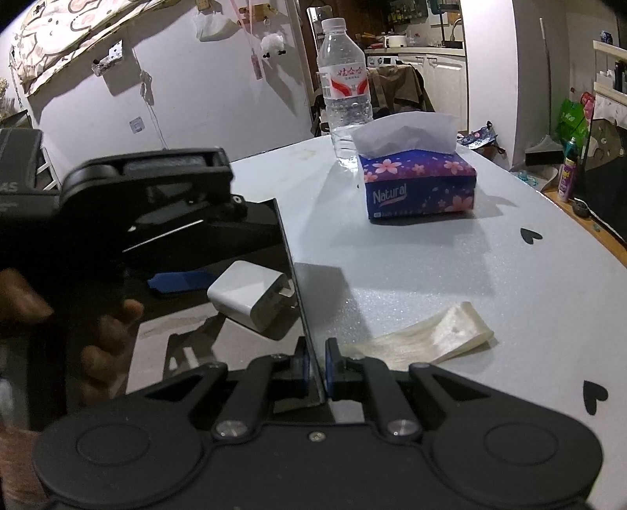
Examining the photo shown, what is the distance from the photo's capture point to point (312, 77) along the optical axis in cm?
94.1

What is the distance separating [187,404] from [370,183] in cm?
24.5

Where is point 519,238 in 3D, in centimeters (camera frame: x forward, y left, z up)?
(23.9, -19.8, 3.3)

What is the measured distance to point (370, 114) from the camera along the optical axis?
0.36 m

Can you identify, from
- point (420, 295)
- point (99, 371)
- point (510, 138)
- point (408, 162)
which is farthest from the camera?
point (510, 138)

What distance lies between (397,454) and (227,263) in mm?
231

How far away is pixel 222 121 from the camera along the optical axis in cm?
94.5

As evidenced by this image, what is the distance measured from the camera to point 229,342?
0.21m

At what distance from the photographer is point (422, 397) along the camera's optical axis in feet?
0.23

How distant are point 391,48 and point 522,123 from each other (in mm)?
1488

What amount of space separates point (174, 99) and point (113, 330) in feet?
3.46

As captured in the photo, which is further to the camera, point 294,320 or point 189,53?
point 189,53

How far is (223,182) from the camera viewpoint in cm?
12.6

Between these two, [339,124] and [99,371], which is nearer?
[99,371]

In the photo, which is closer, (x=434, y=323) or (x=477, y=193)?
(x=434, y=323)

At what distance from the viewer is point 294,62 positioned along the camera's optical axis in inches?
33.88

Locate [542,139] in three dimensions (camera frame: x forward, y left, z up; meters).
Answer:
(1.128, -1.218, 0.724)

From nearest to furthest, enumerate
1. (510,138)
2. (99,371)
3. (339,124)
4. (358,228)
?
(99,371), (358,228), (339,124), (510,138)

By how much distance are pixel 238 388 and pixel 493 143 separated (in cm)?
175.6

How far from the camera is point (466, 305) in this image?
0.19 metres

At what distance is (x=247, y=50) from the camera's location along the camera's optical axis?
789mm

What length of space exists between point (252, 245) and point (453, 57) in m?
1.92

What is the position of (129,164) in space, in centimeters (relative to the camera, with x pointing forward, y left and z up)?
(9.1, 7.4, 4.2)
